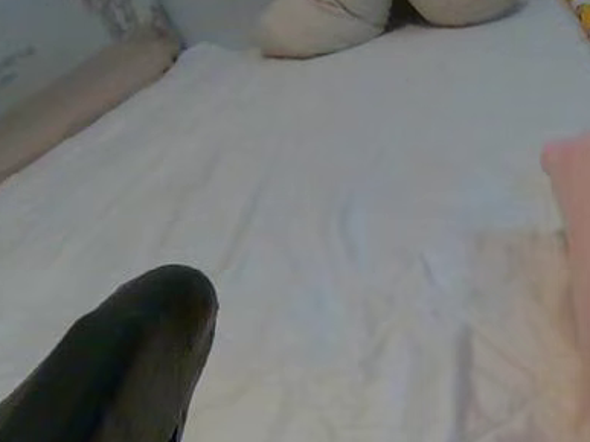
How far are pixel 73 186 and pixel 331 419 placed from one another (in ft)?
1.873

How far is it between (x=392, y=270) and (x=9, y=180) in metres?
0.639

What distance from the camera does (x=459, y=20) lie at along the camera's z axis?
1015mm

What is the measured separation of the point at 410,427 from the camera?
1.059 feet

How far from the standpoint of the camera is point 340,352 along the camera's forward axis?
39.4cm

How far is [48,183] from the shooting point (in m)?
0.843

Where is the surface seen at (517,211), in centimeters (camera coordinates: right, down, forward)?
(17.8, -0.8, 48.3)

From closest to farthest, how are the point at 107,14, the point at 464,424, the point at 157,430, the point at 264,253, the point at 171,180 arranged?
the point at 157,430
the point at 464,424
the point at 264,253
the point at 171,180
the point at 107,14

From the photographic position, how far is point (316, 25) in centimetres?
107.4

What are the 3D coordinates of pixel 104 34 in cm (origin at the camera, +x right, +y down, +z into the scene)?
(-35.1, -34.6, 120.5)

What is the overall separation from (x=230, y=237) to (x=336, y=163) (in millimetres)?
152

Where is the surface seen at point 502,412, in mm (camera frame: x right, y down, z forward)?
(108, 101, 313)

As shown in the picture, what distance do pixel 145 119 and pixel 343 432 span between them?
29.66 inches

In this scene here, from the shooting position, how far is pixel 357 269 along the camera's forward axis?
0.478m

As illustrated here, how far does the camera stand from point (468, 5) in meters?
0.992

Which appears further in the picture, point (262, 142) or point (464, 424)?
point (262, 142)

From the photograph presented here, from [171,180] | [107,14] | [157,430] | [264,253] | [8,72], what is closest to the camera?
[157,430]

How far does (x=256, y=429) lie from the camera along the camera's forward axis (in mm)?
355

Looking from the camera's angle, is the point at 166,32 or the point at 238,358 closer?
the point at 238,358

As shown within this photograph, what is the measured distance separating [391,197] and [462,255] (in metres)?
0.131

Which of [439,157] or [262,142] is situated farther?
[262,142]

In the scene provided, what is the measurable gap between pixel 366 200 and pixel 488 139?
153 mm

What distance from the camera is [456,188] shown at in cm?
54.7
